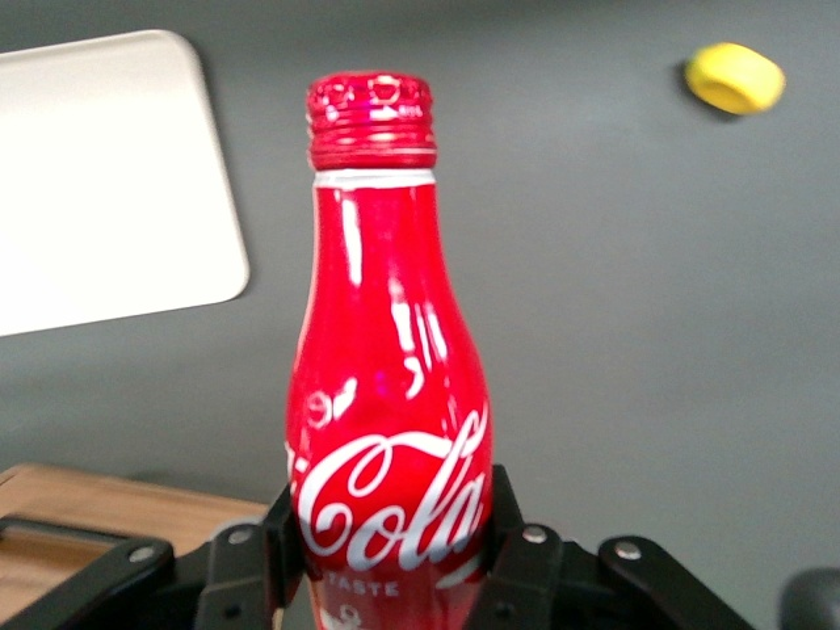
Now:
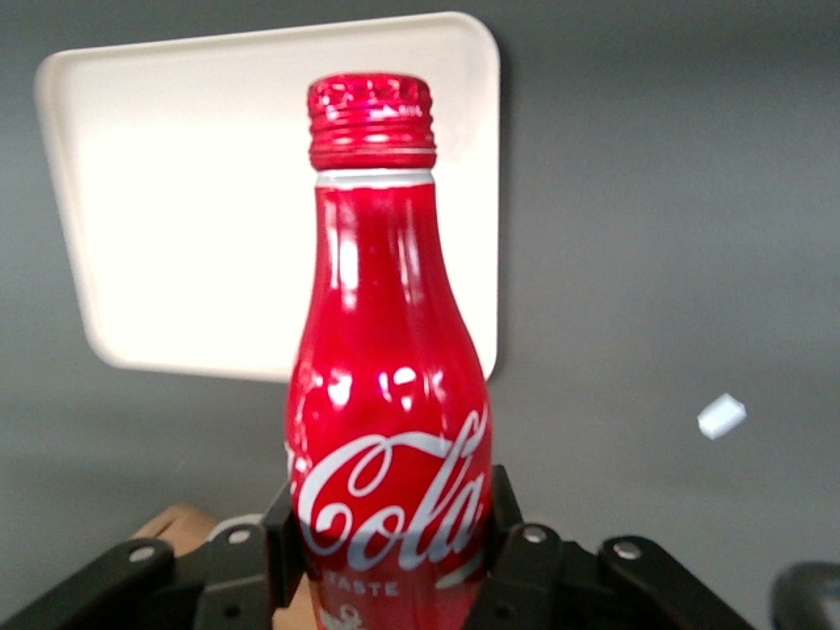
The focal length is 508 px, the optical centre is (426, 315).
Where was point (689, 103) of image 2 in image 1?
[326, 70]
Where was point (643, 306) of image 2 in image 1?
hidden
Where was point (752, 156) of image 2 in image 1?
hidden
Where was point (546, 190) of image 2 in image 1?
[253, 138]
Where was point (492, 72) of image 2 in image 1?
[197, 63]
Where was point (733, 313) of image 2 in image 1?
hidden
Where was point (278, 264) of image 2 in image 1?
[72, 223]
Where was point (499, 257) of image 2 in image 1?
[233, 190]
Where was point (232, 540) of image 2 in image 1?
on the gripper
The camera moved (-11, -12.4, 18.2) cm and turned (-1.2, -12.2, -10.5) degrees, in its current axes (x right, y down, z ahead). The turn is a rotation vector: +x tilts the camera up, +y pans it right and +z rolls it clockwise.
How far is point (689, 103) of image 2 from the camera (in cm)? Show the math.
In image 1: (326, 70)
Lens distortion: small
Corrected for the turn = (326, 70) rotated by (1.2, 12.2, 10.5) degrees = (481, 55)
Shift in x = 481 - 689 = -208 px
Pixels from centre = 481 - 426 = 55 px
Depth = (focal length * move right - pixels from centre * move ahead) / shift = (508 * (-11) - 55 * 18.2) / (-208) = (-5588 - 1001) / (-208) = -6589 / (-208) = 31.7 cm
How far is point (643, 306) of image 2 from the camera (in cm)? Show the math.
In image 1: hidden, so can't triangulate
Estimated depth: about 35.0 cm
